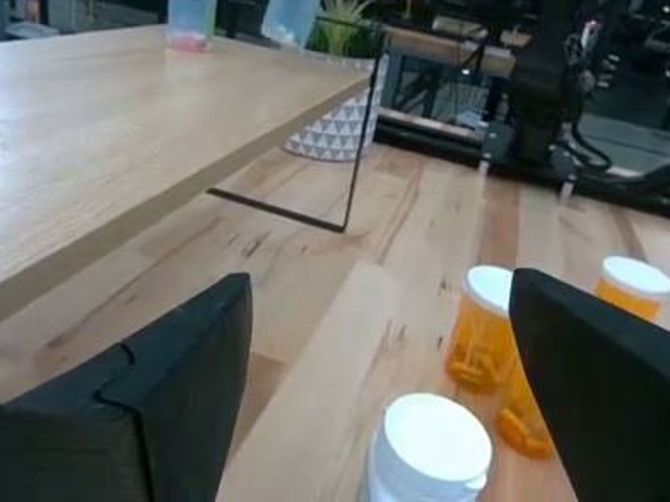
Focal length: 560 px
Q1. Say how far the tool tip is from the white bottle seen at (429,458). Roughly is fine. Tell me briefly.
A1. Around 0.10 m to the white bottle seen at (429,458).

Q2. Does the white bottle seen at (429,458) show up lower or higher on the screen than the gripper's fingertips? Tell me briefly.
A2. The white bottle seen at (429,458) is lower in the photo.

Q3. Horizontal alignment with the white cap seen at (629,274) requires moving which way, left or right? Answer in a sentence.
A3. The answer is right.

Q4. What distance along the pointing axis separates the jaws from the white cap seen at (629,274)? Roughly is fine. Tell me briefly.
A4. Still 0.24 m.

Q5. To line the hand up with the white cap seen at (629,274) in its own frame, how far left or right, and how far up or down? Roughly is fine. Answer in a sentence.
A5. The in-plane displacement from the gripper axis to the white cap seen at (629,274) amounts to 0.19 m right and 0.12 m down.

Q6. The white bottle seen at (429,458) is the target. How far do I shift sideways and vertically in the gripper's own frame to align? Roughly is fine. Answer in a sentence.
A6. The alignment correction needed for the white bottle seen at (429,458) in the gripper's own frame is 0.02 m right and 0.09 m down.

